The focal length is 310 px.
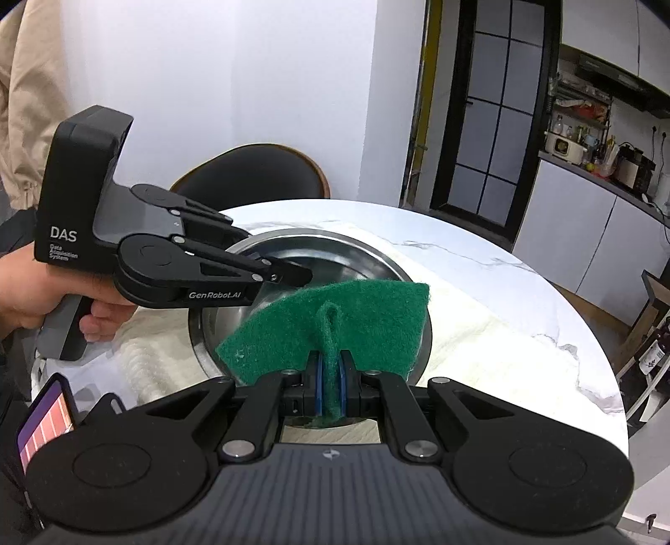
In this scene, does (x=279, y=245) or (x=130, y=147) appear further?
(x=130, y=147)

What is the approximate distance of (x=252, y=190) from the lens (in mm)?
692

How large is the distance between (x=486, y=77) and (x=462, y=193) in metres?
0.937

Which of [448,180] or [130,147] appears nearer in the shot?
[130,147]

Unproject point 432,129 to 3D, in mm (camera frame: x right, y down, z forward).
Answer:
(746, -1135, 1991)

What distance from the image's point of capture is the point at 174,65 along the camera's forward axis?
0.583m

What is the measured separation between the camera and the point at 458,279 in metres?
0.322

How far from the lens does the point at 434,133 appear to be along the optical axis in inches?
78.71

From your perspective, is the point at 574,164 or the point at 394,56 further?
the point at 574,164

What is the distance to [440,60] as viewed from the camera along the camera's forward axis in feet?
5.579

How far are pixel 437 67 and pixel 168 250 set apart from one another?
237.8 cm

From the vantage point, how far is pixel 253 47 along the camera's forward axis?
1.932 ft

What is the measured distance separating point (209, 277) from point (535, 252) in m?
1.887

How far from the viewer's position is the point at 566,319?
0.278 m

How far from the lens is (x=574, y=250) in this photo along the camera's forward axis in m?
1.368

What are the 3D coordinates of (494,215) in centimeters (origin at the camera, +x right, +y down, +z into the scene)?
(124.6, -53.2, 210.0)

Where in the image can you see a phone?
(42, 415)

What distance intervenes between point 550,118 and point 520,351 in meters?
2.071

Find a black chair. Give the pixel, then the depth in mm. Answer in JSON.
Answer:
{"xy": [256, 172], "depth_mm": 682}
